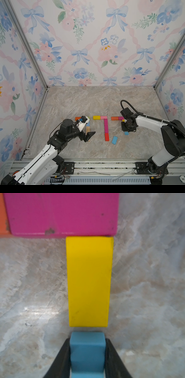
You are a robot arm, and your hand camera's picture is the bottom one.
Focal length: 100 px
hand lateral shift for the magenta block seen at x=60, y=214 ... Left by 1.8 centimeters.
the magenta block seen at x=60, y=214 offset from the gripper tips along pointing direction ... 0.8 centimeters.
fingertips to the yellow block seen at x=88, y=281 ... 6.0 centimeters.
